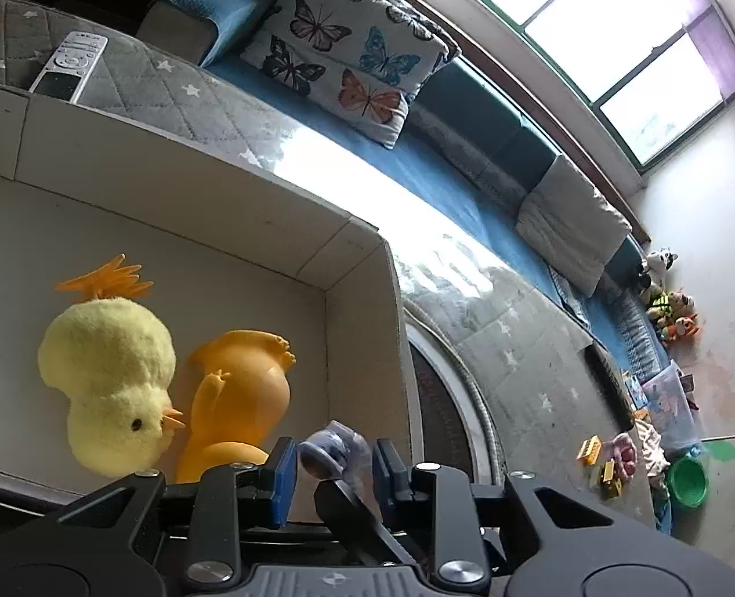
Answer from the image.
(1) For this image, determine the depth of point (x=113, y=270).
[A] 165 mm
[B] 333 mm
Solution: [A] 165 mm
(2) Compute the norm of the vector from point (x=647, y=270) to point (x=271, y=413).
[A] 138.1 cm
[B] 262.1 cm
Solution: [B] 262.1 cm
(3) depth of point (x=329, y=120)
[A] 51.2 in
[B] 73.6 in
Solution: [A] 51.2 in
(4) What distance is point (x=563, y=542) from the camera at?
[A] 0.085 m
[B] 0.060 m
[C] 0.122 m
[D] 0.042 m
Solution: [B] 0.060 m
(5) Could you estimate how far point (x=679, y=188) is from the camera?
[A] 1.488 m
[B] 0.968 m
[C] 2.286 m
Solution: [C] 2.286 m
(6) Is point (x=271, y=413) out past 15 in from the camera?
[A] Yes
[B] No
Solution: [B] No
